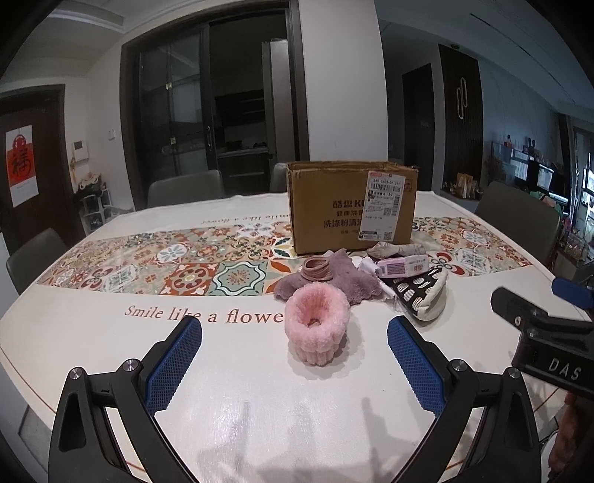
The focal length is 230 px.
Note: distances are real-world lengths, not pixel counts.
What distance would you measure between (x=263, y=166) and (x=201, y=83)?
2.00m

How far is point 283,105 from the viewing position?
1462 mm

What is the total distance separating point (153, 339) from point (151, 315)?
5.1 centimetres

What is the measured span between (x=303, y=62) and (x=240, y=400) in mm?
1759

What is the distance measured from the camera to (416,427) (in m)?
0.14

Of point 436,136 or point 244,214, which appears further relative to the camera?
point 436,136

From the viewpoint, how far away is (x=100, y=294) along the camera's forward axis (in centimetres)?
32.6

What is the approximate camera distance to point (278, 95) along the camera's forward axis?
4.723 feet

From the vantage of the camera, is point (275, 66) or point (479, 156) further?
point (479, 156)

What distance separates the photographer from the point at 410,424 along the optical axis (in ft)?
0.46

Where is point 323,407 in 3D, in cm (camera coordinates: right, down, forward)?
(2.6, 14.0, 17.1)

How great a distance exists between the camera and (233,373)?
0.683ft

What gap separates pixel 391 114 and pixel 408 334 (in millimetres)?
4030

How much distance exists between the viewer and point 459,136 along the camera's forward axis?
1935 mm

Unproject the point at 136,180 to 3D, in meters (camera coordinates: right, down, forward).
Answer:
(-1.405, -0.643, 1.604)

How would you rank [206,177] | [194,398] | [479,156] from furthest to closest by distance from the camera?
[479,156] > [206,177] > [194,398]

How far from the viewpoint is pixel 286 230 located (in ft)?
1.72
